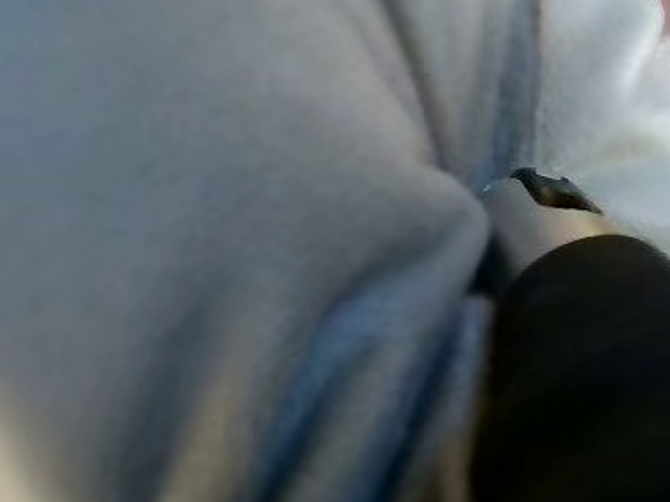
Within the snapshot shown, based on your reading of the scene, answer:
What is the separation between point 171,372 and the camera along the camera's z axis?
0.072 meters

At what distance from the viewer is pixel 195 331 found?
0.072 m

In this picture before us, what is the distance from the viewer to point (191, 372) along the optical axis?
72mm

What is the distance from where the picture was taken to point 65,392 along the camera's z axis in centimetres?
7.2

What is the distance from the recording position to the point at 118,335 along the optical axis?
0.072 metres

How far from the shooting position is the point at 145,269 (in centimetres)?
7.3

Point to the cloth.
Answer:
[122, 166]
